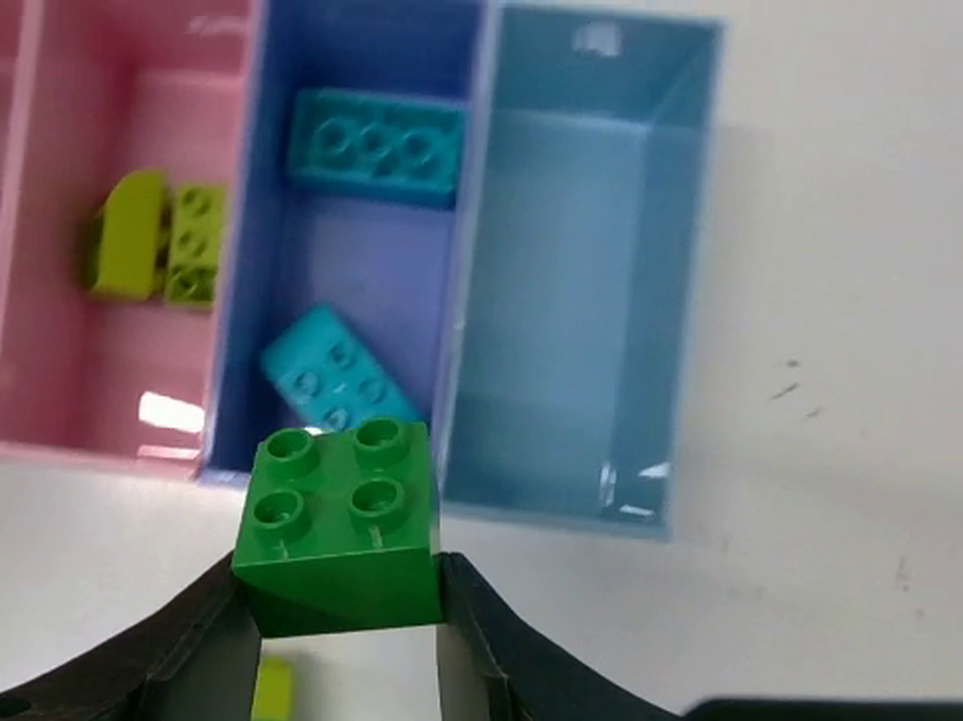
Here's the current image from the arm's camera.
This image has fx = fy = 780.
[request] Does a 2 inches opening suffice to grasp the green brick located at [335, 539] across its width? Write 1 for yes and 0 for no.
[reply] 1
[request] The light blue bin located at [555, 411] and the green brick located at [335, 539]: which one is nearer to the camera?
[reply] the green brick
